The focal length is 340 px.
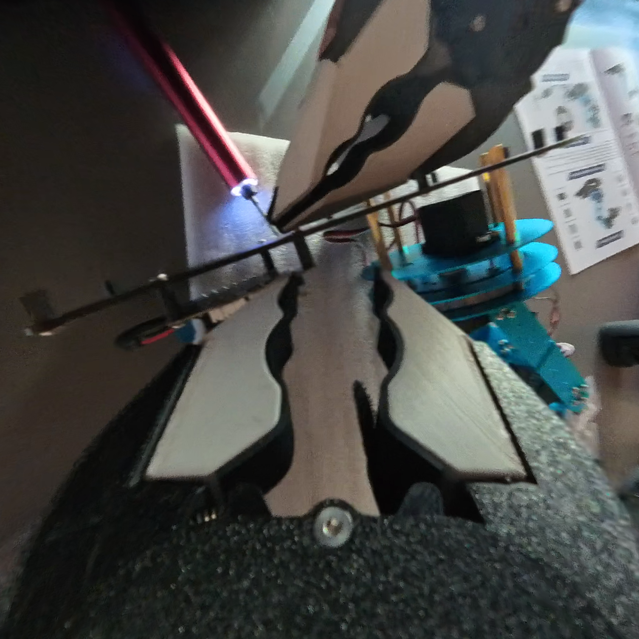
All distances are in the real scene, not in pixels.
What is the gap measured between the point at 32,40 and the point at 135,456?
274 mm

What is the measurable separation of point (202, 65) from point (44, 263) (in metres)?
0.173

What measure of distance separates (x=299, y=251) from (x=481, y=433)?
121mm

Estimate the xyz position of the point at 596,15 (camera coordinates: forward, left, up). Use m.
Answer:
(1.911, -1.673, 1.833)

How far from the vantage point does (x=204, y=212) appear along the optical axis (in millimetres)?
236

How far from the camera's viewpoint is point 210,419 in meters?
0.075

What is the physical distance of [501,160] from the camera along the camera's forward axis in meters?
0.170

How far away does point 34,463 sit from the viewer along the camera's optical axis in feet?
0.633

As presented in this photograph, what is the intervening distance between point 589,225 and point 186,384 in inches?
20.71

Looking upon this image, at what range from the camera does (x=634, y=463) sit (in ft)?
1.332

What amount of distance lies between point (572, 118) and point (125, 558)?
23.87 inches

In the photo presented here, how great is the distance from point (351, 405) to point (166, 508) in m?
0.213

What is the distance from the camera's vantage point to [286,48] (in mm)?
274

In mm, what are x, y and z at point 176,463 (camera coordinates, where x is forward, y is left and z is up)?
(67, 27, -27)

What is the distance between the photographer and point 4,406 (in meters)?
0.190

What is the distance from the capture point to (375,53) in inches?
4.85

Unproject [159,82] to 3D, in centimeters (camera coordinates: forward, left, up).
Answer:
(22.9, 10.6, 15.9)

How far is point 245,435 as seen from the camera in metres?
0.071
